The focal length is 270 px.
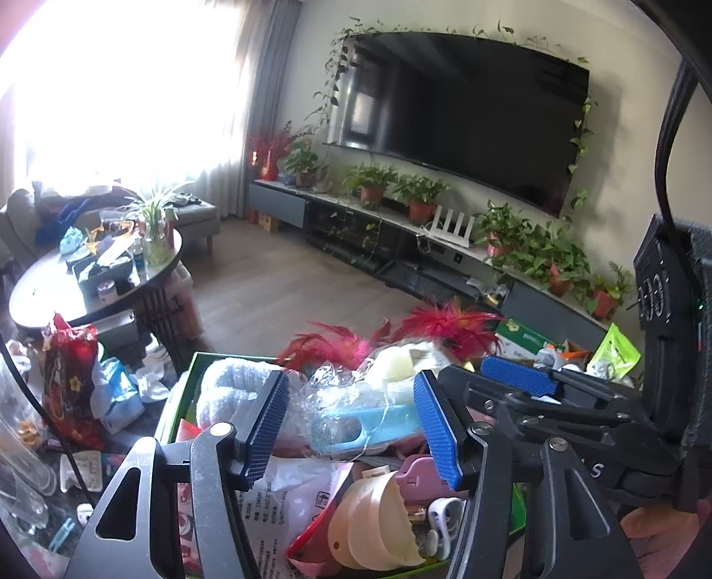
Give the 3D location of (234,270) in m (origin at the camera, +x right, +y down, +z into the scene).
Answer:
(-0.725, -0.201, 1.551)

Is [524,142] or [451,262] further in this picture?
[451,262]

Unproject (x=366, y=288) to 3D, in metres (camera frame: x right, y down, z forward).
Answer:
(0.076, -0.090, 1.601)

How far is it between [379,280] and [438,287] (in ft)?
1.227

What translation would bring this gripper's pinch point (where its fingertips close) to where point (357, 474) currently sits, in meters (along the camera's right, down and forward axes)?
(0.003, 0.094, 0.049)

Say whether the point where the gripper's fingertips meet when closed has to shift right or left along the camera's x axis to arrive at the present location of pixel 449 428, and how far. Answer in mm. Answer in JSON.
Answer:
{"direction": "right", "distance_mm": 31}

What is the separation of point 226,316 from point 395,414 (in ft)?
4.062

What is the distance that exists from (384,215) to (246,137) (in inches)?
58.93

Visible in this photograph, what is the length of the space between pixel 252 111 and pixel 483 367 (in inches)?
101.72

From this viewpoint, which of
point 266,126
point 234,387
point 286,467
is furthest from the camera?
point 266,126

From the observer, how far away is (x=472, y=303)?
1.352 metres

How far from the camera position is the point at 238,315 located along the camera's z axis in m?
1.218

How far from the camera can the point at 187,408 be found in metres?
0.186

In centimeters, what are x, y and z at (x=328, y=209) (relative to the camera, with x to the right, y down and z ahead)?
(-16.6, -61.2, 171.1)

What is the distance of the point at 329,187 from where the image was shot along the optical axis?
178.3 centimetres

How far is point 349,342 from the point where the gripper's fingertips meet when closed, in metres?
0.131

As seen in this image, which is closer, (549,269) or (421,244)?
(549,269)

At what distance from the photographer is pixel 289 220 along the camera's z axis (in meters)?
1.917

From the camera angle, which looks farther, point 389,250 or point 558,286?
point 389,250

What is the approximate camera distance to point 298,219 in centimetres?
185.6

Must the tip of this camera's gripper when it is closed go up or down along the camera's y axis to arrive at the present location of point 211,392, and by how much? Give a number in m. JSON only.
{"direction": "down", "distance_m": 0.022}

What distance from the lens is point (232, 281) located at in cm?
144.8

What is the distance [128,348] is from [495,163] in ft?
5.521

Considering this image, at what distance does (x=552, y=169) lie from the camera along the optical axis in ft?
3.245

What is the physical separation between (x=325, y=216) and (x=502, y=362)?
5.633 feet

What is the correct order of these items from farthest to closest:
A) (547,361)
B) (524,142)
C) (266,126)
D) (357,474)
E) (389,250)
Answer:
1. (266,126)
2. (389,250)
3. (524,142)
4. (547,361)
5. (357,474)

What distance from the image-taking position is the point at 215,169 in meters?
1.968
